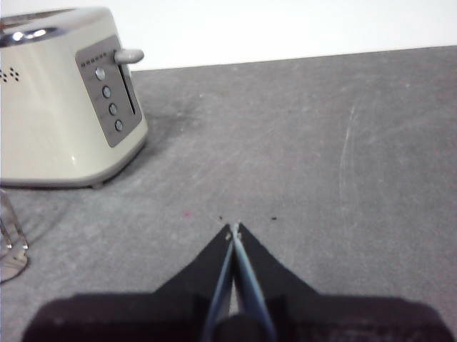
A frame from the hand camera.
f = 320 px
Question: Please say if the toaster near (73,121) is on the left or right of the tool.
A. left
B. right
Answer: A

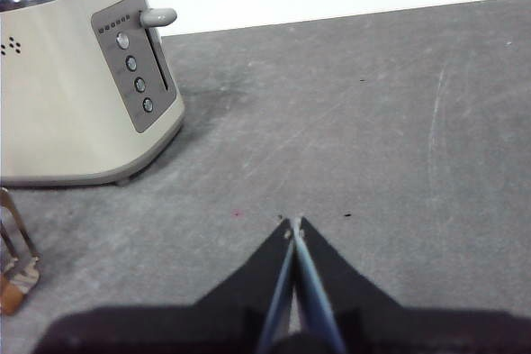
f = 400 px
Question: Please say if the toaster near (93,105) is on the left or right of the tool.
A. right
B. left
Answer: B

